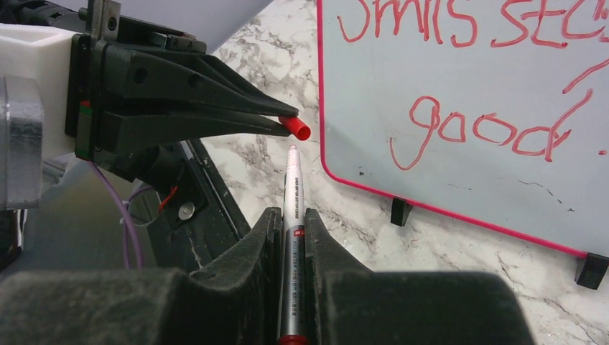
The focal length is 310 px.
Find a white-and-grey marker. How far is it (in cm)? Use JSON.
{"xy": [293, 208], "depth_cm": 14.3}
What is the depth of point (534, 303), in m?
0.267
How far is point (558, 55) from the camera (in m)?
0.205
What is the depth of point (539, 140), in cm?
23.1
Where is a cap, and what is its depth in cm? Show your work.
Pixel: (296, 128)
Opposite edges: (287, 117), (308, 138)
Span in the image = √((308 - 287)² + (138 - 117)²) = 30 px
Actual span ≈ 2.2 cm
Distance from the camera = focal length × actual span / span in the image = 310 × 2.2 / 30 = 22.7 cm
